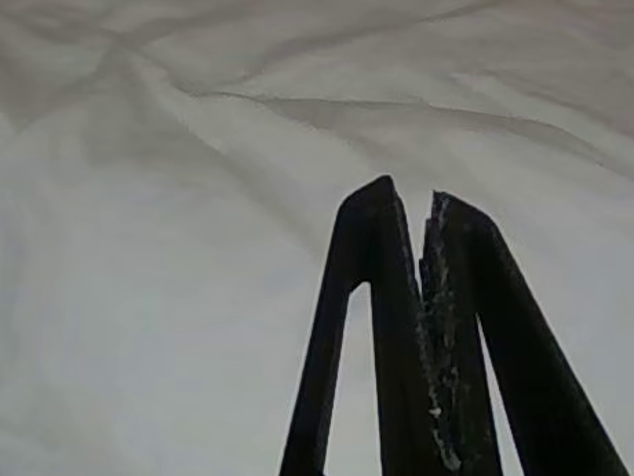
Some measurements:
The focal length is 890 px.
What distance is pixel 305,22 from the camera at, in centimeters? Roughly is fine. It's 54 centimeters away.
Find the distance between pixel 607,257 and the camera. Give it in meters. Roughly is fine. It's about 0.41 meters away.
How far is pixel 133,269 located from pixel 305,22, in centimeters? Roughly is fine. ~20 centimeters
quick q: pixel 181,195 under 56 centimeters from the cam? Yes
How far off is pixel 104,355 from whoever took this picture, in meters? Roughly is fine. Maybe 0.41 meters.
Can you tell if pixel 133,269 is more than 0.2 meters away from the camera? Yes
